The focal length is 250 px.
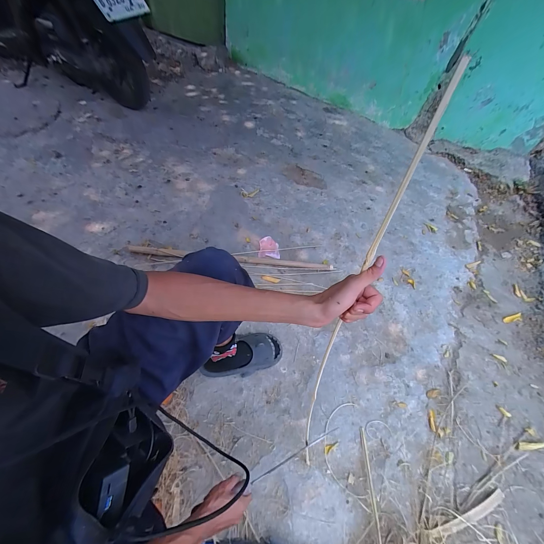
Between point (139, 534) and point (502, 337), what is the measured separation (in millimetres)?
1396

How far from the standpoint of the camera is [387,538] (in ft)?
2.286

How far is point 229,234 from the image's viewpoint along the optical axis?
128.7 centimetres

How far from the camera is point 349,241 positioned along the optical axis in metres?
1.336

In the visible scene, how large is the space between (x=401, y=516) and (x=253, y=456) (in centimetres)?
45.5

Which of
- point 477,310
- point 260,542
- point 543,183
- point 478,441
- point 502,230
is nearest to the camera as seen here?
point 260,542

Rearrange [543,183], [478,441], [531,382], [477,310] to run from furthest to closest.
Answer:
[543,183] → [477,310] → [531,382] → [478,441]

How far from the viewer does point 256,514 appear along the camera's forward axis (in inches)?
27.25

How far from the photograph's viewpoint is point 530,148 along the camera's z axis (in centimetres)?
189.2

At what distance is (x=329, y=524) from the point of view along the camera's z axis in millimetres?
693

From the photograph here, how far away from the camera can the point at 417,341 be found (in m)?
1.058

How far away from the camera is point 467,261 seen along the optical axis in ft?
4.487

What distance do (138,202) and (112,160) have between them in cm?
53.9

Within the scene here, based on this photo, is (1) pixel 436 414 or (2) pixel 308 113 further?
(2) pixel 308 113

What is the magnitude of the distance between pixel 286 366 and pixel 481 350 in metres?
0.828

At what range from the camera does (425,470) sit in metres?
0.788

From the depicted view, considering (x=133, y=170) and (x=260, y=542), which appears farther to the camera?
(x=133, y=170)

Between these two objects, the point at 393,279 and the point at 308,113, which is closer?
the point at 393,279

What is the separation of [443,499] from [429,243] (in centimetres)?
111.2

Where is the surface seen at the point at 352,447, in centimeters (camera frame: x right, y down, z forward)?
(25.6, 55.7, 80.1)

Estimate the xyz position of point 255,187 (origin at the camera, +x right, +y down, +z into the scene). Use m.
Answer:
(-0.095, -0.499, 1.498)

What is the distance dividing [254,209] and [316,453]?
112.8 centimetres

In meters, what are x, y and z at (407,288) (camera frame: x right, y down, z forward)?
(0.649, 0.077, 1.210)
